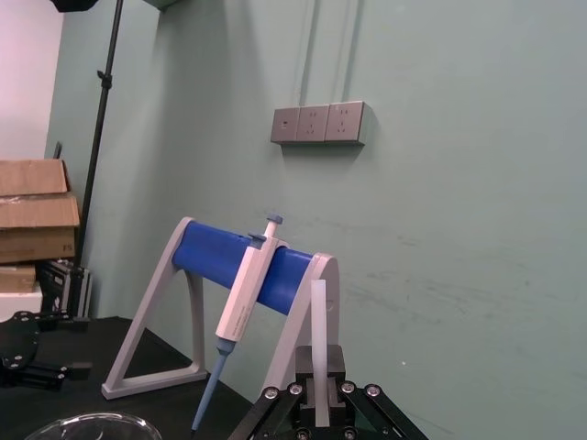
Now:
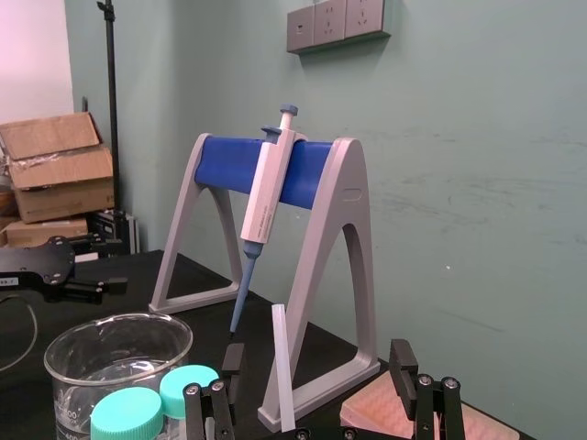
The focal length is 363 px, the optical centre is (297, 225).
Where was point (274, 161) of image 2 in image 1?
[256, 266]
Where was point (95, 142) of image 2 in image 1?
[63, 190]
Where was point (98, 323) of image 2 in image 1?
[63, 423]
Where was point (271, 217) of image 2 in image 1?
[247, 317]
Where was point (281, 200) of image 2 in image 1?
[258, 300]
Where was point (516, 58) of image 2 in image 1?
[469, 184]
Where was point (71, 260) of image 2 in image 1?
[35, 341]
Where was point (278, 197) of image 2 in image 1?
[256, 298]
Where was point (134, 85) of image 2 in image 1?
[115, 142]
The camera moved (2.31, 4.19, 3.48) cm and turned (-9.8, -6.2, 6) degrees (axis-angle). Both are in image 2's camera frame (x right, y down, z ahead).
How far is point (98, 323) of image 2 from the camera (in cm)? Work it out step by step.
Same point in image 1: (63, 423)
Lens distortion: small
Without the rotation = (63, 423) rotated by (9.8, 6.2, -6) degrees = (146, 358)
Parallax in x = 146 - 98 = 48 px
Pixels from centre = 146 - 297 = -151 px
Depth = (focal length · move right - pixels from centre · move ahead) / parallax = (363 · 2.31 - (-151) · 3.48) / 48 = (838.53 - (-525.48)) / 48 = 1364.01 / 48 = 28.4 cm
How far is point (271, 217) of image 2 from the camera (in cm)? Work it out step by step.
Same point in image 1: (247, 317)
Lens distortion: small
Without the rotation = (247, 317) rotated by (9.8, 6.2, -6) degrees = (294, 255)
Parallax in y = 255 - 217 = 38 px
Pixels from centre = 255 - 225 = 30 px
Depth = (focal length · move down - pixels from centre · move ahead) / parallax = (363 · 4.19 - 30 · 3.48) / 38 = (1520.97 - 104.4) / 38 = 1416.57 / 38 = 37.3 cm
